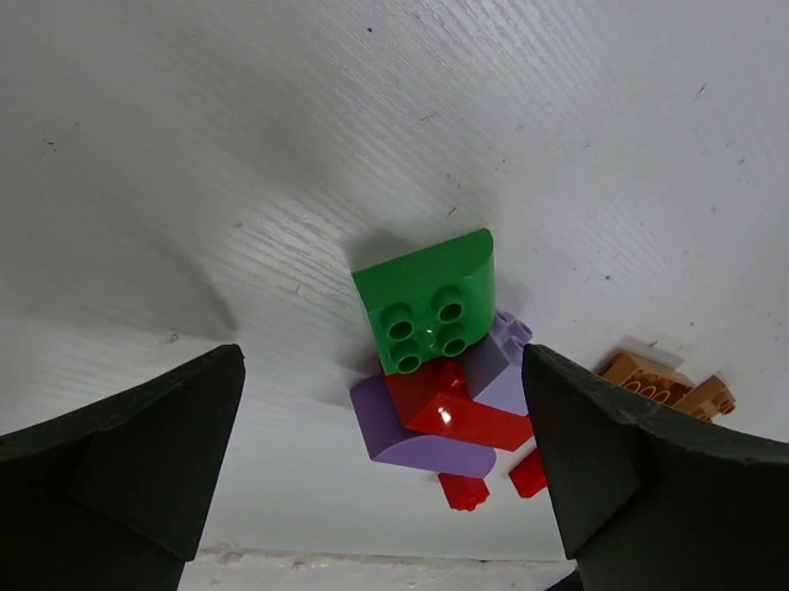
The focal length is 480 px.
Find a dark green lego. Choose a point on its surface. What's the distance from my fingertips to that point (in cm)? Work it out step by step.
Where the fingertips would meet: pixel (379, 355), depth ≈ 14.9 cm
Dark green lego: pixel (428, 298), depth ≈ 14.4 cm
Forward = object depth − fingertip depth = 14.4 − 14.9 = -0.5 cm
Right of the fingertips ≈ 1.5 cm
Down from the fingertips ≈ -1.7 cm
Total distance = √(forward² + right² + down²) = √((-0.5)² + 1.5² + (-1.7)²) = 2.3 cm
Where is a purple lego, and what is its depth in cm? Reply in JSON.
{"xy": [390, 442], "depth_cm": 16.8}
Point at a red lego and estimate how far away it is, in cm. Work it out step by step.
Pixel: (464, 491)
Opposite edges: (444, 490), (487, 497)
Size in the image = √((487 − 444)² + (497 − 490)²) = 44 px
Real size ≈ 2.2 cm
Distance from the camera = focal length × real size / size in the image = 480 × 2.2 / 44 = 24.0 cm
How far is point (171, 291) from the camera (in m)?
0.14
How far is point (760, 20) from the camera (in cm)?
14.1
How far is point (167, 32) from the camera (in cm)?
9.8
